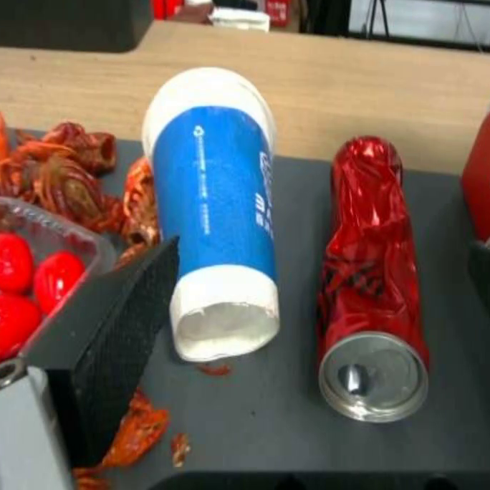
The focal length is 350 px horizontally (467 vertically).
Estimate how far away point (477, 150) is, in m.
0.28
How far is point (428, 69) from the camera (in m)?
0.46
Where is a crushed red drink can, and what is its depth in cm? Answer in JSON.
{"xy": [374, 354], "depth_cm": 16.8}
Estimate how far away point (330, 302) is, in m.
0.18
